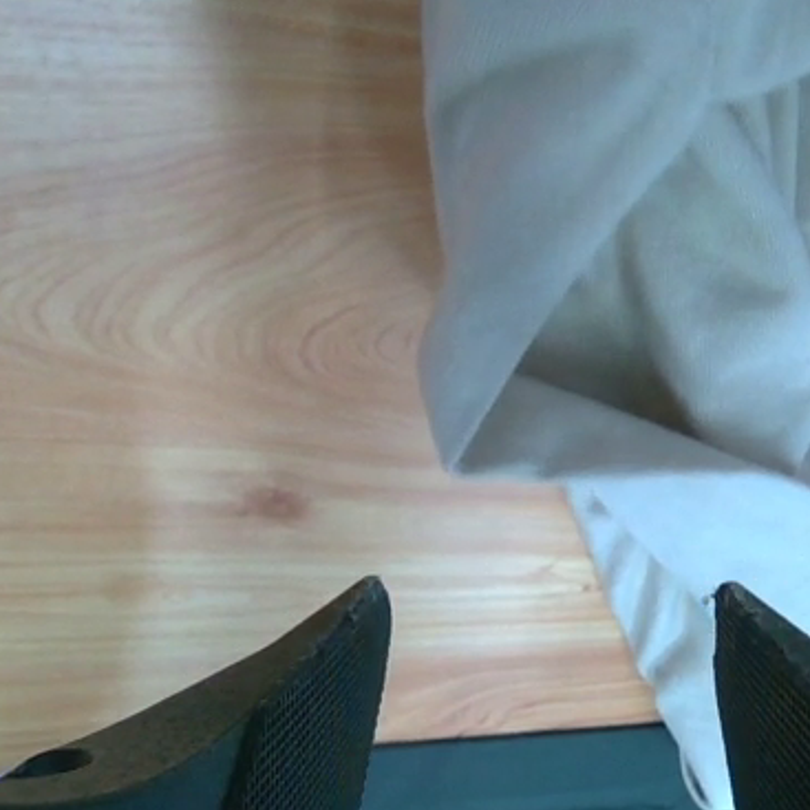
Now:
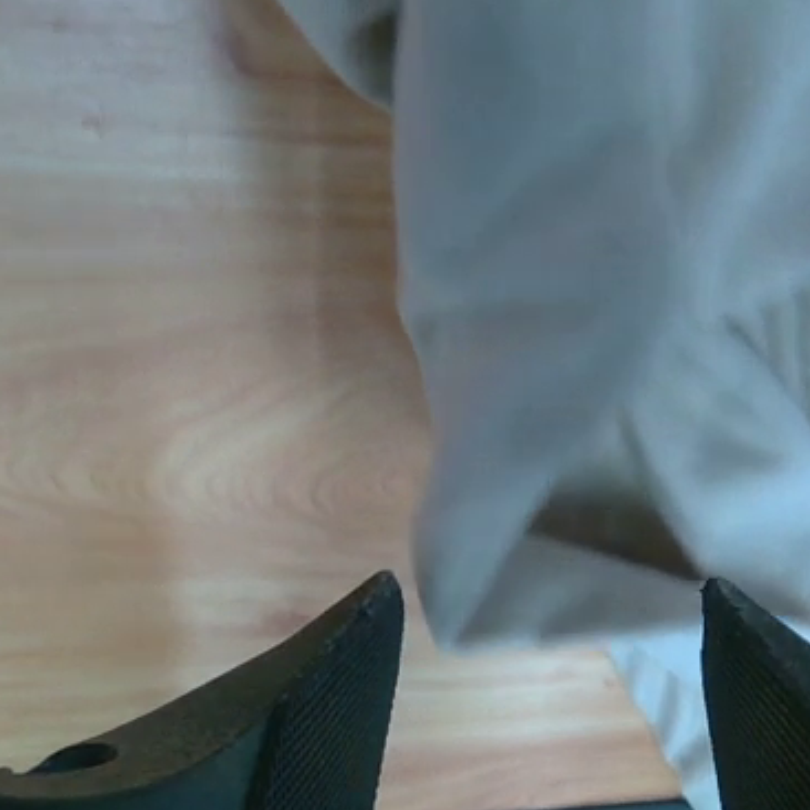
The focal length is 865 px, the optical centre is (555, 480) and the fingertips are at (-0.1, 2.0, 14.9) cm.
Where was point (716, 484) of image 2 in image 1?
[715, 324]
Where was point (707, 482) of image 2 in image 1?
[707, 320]
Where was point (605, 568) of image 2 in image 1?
[602, 415]
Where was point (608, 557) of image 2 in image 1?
[603, 405]
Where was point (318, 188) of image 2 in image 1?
out of view
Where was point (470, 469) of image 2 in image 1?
[483, 274]
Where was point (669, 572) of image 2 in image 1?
[666, 426]
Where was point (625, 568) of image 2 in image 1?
[622, 417]
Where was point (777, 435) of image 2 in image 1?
[777, 267]
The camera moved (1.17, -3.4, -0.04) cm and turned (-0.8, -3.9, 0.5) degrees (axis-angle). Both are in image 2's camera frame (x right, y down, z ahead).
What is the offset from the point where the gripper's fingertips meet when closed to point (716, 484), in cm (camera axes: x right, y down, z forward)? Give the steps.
In image 1: (715, 324)
Lens distortion: small
Without the rotation = (715, 324) rotated by (0.8, 3.9, -0.5) degrees = (776, 307)
Shift in y = 307 - 484 = -177 px
Pixels from centre = 307 - 480 = -173 px
Depth = (focal length * move down - pixels from centre * move ahead) / shift = (865 * (-3.4) - (-173) * (-0.04)) / (-177) = (-2941 - 6.92) / (-177) = -2947.92 / (-177) = 16.7 cm
Right of the camera = (x - centre x) * depth / focal length = (716 - 555) * 16.7 / 865 = 3.1 cm
Down from the camera = (y - centre y) * depth / focal length = (484 - 480) * 16.7 / 865 = 0.1 cm
Offset = (right, down, depth) - fingertips = (3.1, 0.1, 16.7) - (-0.1, 2.0, 14.9) = (3.2, -1.9, 1.8) cm
Between the fingers? no
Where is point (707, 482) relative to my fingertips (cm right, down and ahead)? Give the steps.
In image 1: (707, 320)
Lens distortion: small
Without the rotation = (707, 320) rotated by (0.8, 3.9, -0.5) degrees = (768, 303)
Shift in y = 303 - 482 = -179 px
Pixels from centre = 303 - 480 = -177 px
Depth = (focal length * move down - pixels from centre * move ahead) / shift = (865 * (-3.4) - (-177) * (-0.04)) / (-179) = (-2941 - 7.08) / (-179) = -2948.08 / (-179) = 16.5 cm
Right of the camera = (x - centre x) * depth / focal length = (707 - 555) * 16.5 / 865 = 2.9 cm
Down from the camera = (y - centre y) * depth / focal length = (482 - 480) * 16.5 / 865 = 0.0 cm
Offset = (right, down, depth) - fingertips = (2.9, 0.0, 16.5) - (-0.1, 2.0, 14.9) = (3.0, -2.0, 1.6) cm
Between the fingers? no
